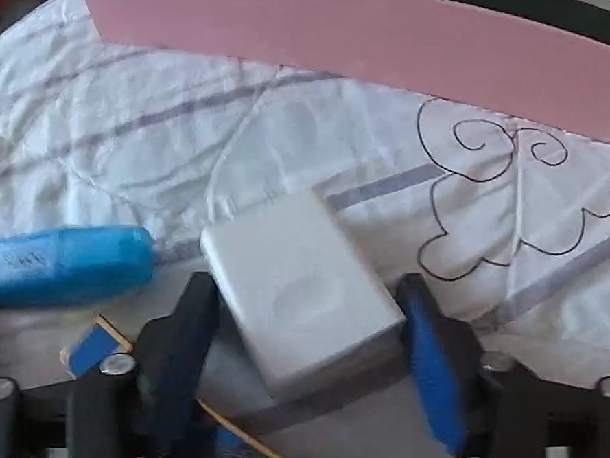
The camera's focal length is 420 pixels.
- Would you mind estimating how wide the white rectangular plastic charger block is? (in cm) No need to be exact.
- ~4 cm
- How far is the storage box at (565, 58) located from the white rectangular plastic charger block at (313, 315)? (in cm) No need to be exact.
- ~13 cm
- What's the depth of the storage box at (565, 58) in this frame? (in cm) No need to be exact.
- ~13 cm
